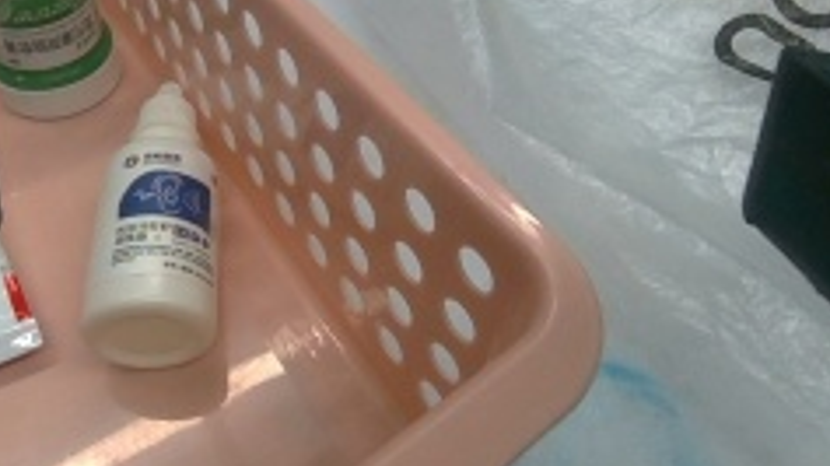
Compared with the bottle seen at (155, 243), does the jar have more room between it and the photo's bottom edge?
Yes.
Which vertical edge of the frame is the closest one to the jar, left or right?
Left.
Should someone behind the camera, looking the same way, grab the jar with their right or left hand to avoid reaching across their body?
Left.
